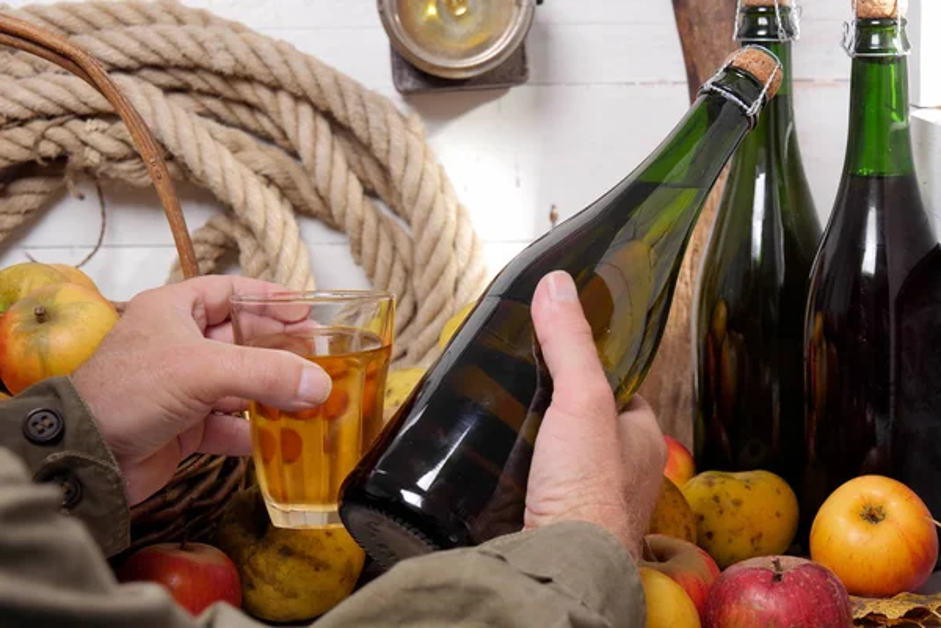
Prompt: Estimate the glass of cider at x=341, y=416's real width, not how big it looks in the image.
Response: About 62 mm

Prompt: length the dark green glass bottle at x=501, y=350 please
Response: About 303 mm

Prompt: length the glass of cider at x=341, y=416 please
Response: About 112 mm

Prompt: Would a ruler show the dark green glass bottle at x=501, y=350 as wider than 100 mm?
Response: No

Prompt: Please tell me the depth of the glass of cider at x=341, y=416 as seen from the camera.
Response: About 823 mm

